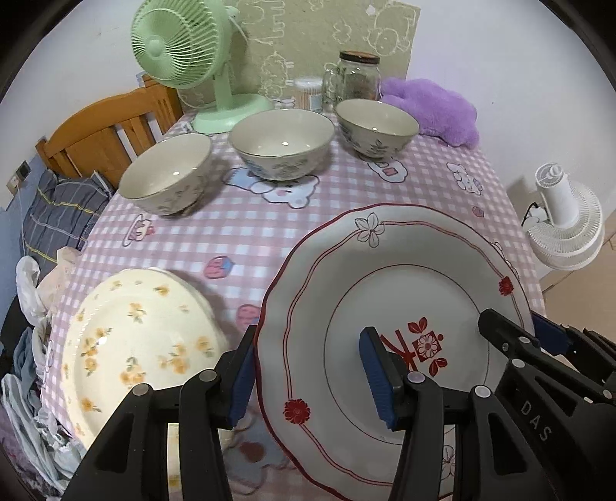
Compute the depth of the point at x=114, y=292 in camera coordinates. Use centimetres.
Answer: approximately 16.4 centimeters
Please report how much more distance separates the camera from the point at x=277, y=411 than from the point at x=223, y=394. Use centimetres.
Answer: approximately 2.1 centimeters
Next, the distance between the point at x=114, y=292 and the point at x=374, y=133. Use centimetres.
Answer: approximately 33.3 centimeters
How far into the scene is the point at x=176, y=155, counting from the camera (centimetres)?
Answer: approximately 25.1 centimeters
So how far is the point at x=277, y=411 from the point at x=176, y=155 (centimetres)?
Answer: approximately 31.3 centimeters
For this image, is the camera closer to the point at x=451, y=286 or not, when compared with the point at x=374, y=133? Return a boolean.
Answer: true
Distance of the point at x=442, y=172 from the lens (centimetres)?
Answer: approximately 32.3 centimeters
